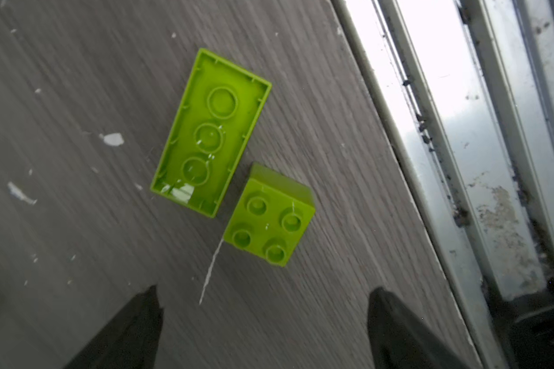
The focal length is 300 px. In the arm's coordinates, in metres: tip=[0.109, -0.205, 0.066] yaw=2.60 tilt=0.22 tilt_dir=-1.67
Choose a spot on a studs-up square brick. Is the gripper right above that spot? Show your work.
Studs-up square brick: pixel (269, 214)
Spot straight below the gripper: (265, 242)
Error right in the image ~ 0.001 m
Error up in the image ~ 0.012 m
Image right, in the arm's axes = (cos(yaw), sin(yaw)) = (cos(2.60), sin(2.60)) = (-0.857, 0.516)
Image up, in the arm's axes = (-sin(yaw), cos(yaw)) = (-0.516, -0.857)
Move = error right * image right + error up * image up = 0.001 * (-0.857, 0.516) + 0.012 * (-0.516, -0.857) = (-0.007, -0.010) m
Goal = tip + move = (0.109, -0.205) + (-0.007, -0.010) = (0.102, -0.215) m
Length of the move = sqrt((-0.007)**2 + (-0.010)**2) = 0.012 m
Lined up (within 0.02 m)? 0.012 < 0.02, so yes
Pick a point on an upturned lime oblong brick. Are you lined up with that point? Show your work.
Upturned lime oblong brick: pixel (210, 132)
Spot straight below the gripper: (265, 242)
Error right in the image ~ -0.025 m
Error up in the image ~ 0.043 m
Image right, in the arm's axes = (cos(yaw), sin(yaw)) = (cos(2.60), sin(2.60)) = (-0.857, 0.516)
Image up, in the arm's axes = (-sin(yaw), cos(yaw)) = (-0.516, -0.857)
Move = error right * image right + error up * image up = -0.025 * (-0.857, 0.516) + 0.043 * (-0.516, -0.857) = (-0.001, -0.050) m
Goal = tip + move = (0.109, -0.205) + (-0.001, -0.050) = (0.108, -0.255) m
Length of the move = sqrt((-0.001)**2 + (-0.050)**2) = 0.050 m
Lined up (within 0.02 m)? 0.050 >= 0.02, so no
